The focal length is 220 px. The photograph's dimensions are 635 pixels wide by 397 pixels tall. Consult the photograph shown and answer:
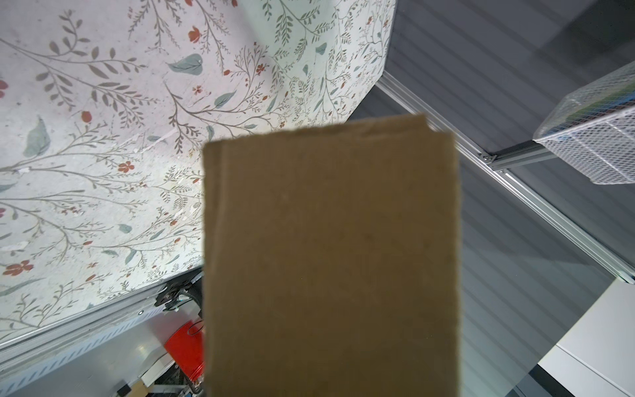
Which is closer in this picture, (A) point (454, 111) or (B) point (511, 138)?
(B) point (511, 138)

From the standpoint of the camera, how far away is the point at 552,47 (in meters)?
0.36

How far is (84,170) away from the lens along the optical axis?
0.20 m

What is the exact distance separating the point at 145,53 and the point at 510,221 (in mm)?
955

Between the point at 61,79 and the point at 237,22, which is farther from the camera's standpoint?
the point at 237,22

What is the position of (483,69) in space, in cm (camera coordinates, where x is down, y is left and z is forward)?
(-26.5, -36.3, 48.7)

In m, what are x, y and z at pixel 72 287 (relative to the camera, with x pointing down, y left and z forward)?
(0.101, 0.298, 0.271)

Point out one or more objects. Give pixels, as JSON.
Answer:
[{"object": "paper box", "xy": [330, 257]}]

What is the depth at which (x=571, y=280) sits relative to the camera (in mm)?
690

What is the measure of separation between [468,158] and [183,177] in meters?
0.83

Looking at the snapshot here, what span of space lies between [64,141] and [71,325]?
29.6 cm

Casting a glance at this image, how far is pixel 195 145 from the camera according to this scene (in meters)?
0.28

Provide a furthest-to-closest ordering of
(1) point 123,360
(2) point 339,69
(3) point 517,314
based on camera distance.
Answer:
(3) point 517,314, (1) point 123,360, (2) point 339,69

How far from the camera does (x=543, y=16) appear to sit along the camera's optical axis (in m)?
0.34

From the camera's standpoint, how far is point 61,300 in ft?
0.89

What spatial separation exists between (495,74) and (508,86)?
0.117 feet

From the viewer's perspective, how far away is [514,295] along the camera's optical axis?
28.11 inches

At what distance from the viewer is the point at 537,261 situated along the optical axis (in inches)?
27.82
